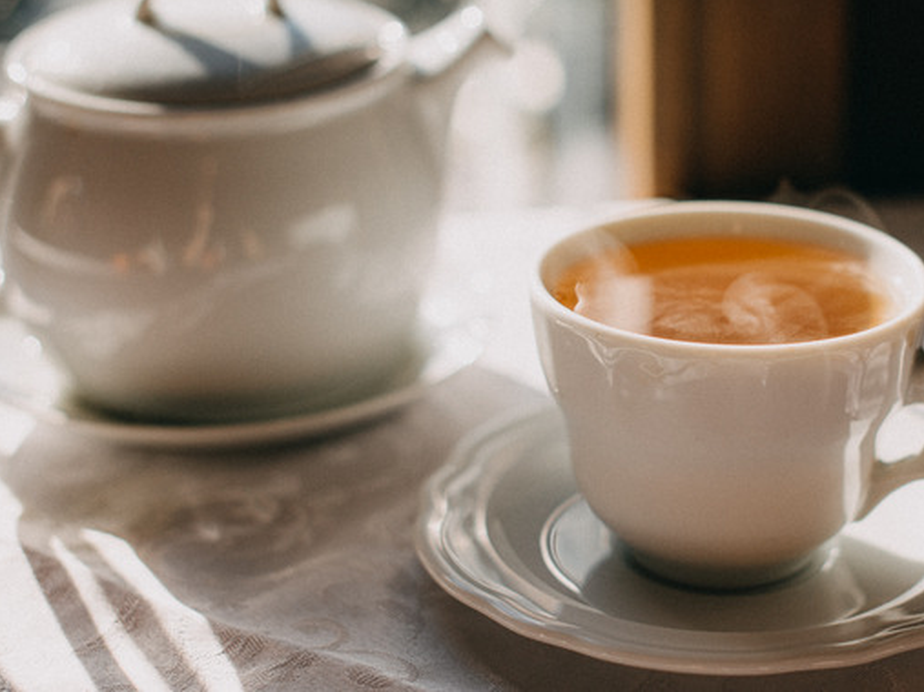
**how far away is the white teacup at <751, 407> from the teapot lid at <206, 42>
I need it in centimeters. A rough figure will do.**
The teapot lid at <206, 42> and the white teacup at <751, 407> sit about 18cm from each other.

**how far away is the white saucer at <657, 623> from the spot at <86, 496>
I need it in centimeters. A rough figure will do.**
The spot at <86, 496> and the white saucer at <657, 623> sit about 16cm from each other.

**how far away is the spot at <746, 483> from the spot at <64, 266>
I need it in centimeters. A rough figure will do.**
The spot at <64, 266> and the spot at <746, 483> sit about 19cm from each other.

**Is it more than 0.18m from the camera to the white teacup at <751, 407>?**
Yes

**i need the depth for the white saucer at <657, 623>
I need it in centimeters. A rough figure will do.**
In this image, the depth of the white saucer at <657, 623> is roughly 43cm.

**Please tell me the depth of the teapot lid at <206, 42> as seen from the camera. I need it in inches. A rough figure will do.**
From the lens, the teapot lid at <206, 42> is about 20in away.

